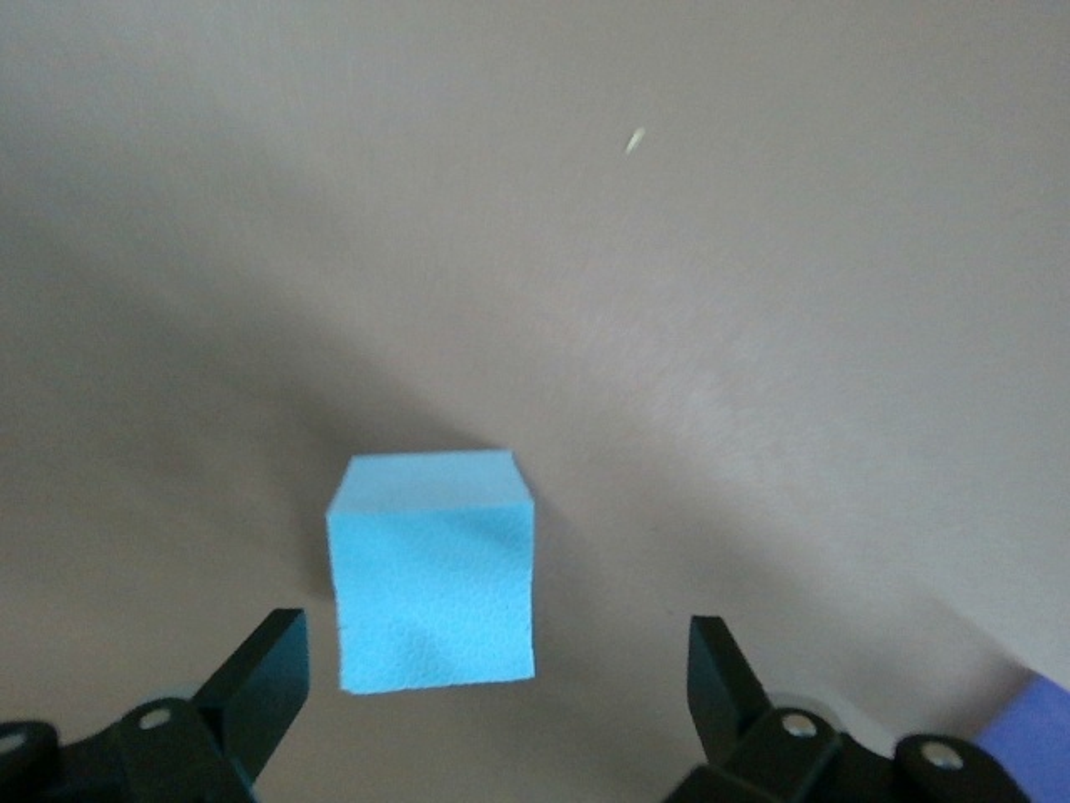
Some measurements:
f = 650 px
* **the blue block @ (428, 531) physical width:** 5.7 centimetres
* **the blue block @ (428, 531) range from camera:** 18.4 centimetres
